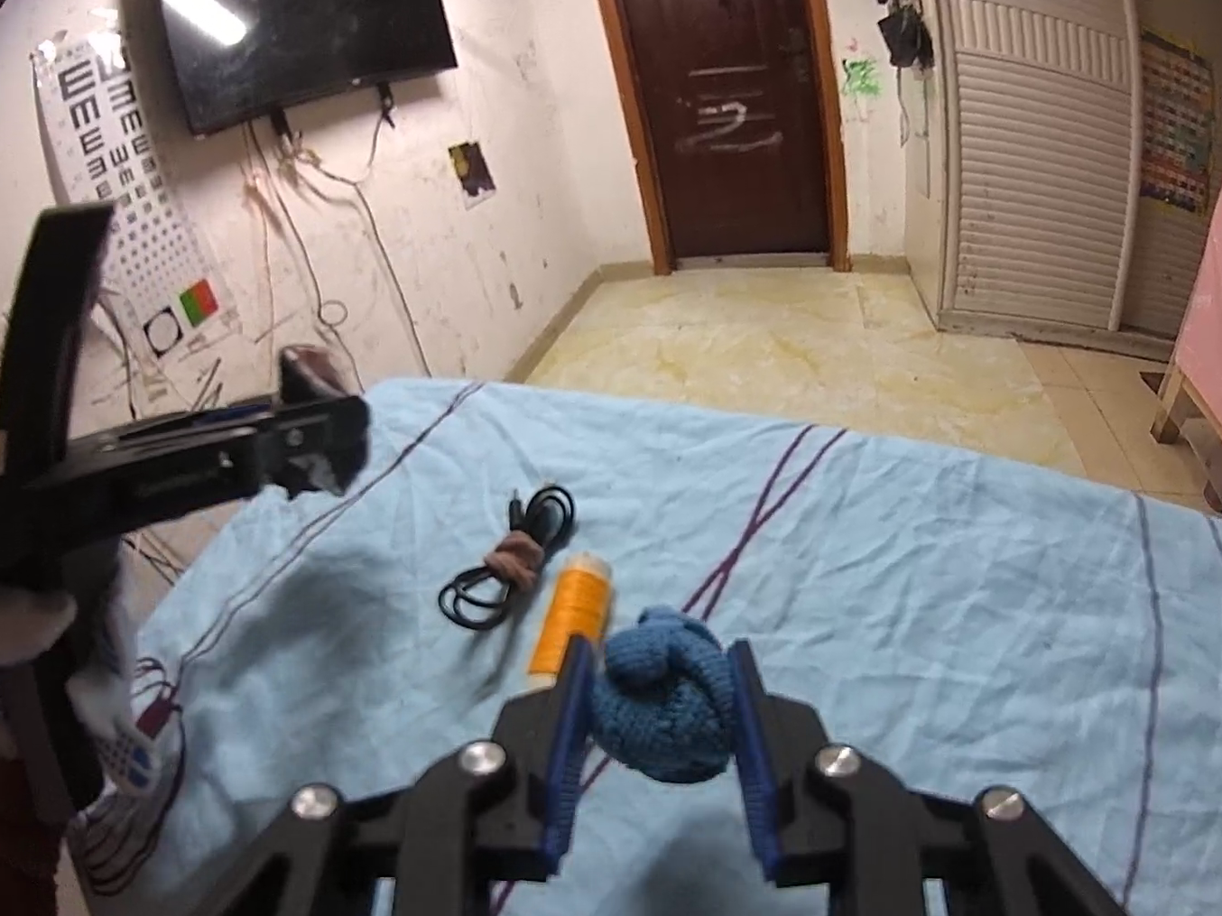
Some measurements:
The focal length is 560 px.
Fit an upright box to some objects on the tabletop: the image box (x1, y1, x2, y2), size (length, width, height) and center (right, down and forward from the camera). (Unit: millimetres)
- coiled black cable: [438, 485, 576, 632], [70, 36, 18], [-38, 36, 210] mm

